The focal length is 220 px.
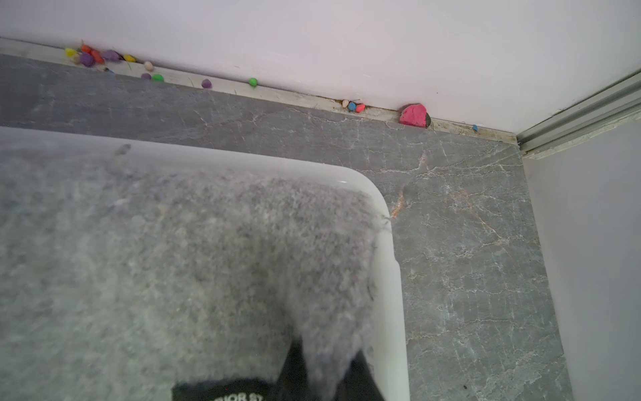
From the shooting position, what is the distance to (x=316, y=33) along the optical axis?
0.21 m

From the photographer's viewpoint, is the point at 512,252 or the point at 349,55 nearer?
the point at 349,55

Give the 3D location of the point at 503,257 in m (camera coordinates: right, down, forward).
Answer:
(0.248, 0.076, 0.302)

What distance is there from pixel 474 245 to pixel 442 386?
160mm

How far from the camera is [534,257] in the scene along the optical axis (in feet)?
1.03

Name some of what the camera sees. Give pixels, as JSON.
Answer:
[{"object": "scarf", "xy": [208, 260]}]

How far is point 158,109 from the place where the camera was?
0.25m

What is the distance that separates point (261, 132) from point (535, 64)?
328 millimetres

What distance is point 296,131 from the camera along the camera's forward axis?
0.28m

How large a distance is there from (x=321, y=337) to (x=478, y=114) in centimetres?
38.7

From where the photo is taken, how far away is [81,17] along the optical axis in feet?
0.69

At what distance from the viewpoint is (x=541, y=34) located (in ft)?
0.74

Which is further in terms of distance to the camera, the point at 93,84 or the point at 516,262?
the point at 516,262

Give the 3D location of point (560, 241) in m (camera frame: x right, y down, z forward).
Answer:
(0.375, 0.064, 0.350)

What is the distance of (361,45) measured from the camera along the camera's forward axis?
225 mm

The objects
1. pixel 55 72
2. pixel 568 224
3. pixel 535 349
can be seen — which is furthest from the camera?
pixel 568 224

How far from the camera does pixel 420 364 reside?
24.3cm

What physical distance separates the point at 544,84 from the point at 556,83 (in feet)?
0.05
